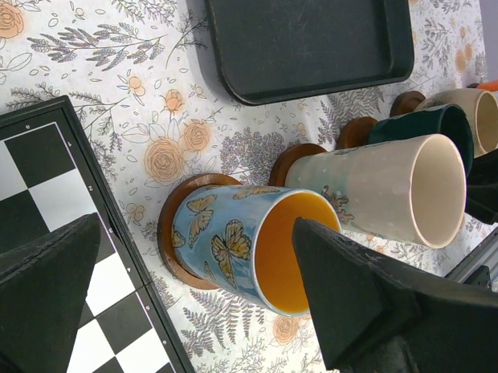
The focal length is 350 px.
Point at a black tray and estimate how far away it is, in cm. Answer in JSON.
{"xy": [310, 42], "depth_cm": 40.6}
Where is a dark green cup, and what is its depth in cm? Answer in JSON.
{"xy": [440, 119], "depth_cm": 35.5}
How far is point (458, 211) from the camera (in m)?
0.296
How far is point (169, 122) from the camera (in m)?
0.312
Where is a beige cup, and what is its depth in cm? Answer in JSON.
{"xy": [476, 100], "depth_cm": 42.8}
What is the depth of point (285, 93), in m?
0.383
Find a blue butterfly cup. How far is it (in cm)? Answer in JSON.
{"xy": [234, 220], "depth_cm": 22.7}
